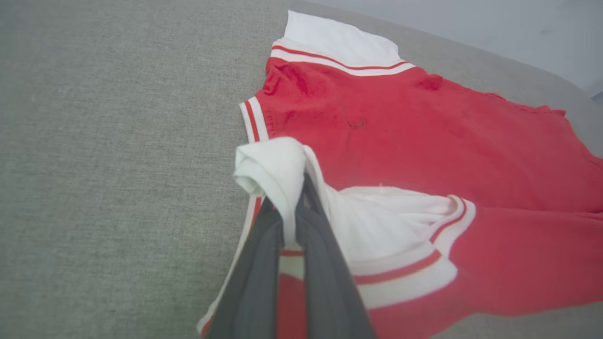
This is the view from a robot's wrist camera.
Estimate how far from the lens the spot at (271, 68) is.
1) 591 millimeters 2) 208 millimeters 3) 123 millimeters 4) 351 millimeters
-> 2)
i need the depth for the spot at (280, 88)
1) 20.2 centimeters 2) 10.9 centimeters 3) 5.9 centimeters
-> 1)
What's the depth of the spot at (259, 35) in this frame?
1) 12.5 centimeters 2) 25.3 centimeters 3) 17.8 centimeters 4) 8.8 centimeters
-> 2)
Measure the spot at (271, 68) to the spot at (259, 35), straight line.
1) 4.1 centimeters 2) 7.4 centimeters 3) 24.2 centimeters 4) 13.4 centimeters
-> 2)
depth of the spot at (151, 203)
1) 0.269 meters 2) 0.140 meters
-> 2)
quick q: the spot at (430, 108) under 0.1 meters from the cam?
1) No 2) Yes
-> 1)
